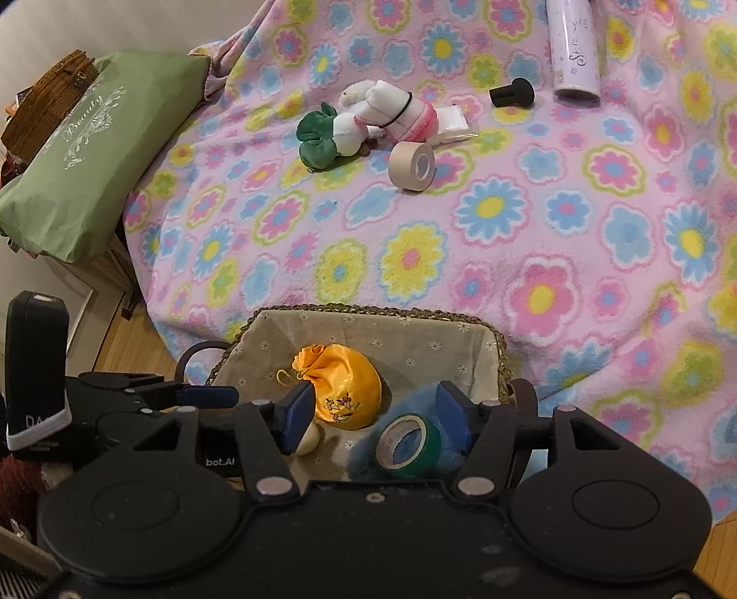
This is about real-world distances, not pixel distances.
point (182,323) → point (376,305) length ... 26.4 cm
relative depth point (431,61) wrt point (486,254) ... 12.4 cm
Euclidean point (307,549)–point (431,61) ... 51.6 cm
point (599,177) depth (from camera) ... 25.6 cm
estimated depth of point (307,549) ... 4.1 cm
